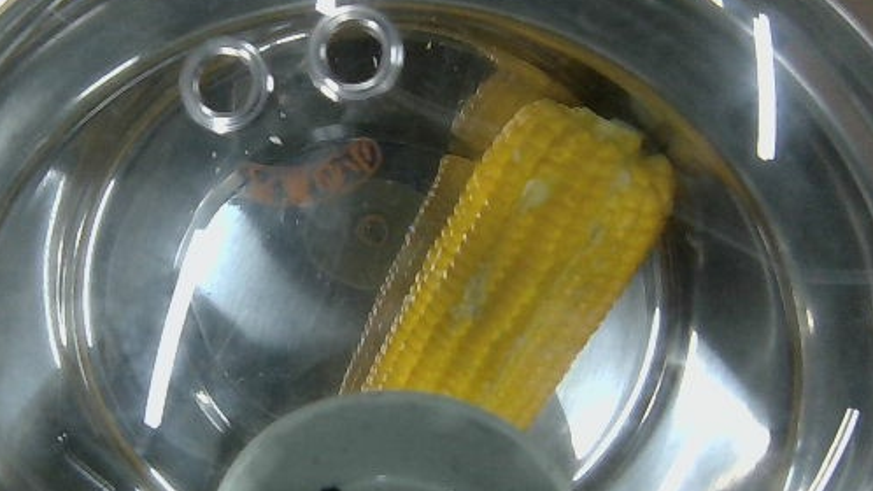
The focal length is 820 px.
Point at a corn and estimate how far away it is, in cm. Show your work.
Position in the image: (561, 211)
Endpoints: (438, 234), (604, 314)
Apparent size = sqrt((604 - 438)**2 + (314 - 234)**2) = 184 px
True size ~ 5.0 cm
Distance = focal length * true size / apparent size = 820 * 5.0 / 184 = 22.3 cm
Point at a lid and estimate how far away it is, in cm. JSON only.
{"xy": [148, 195], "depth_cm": 25.8}
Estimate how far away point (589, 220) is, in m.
0.21
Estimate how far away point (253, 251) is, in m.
0.28
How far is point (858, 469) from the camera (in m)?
0.20
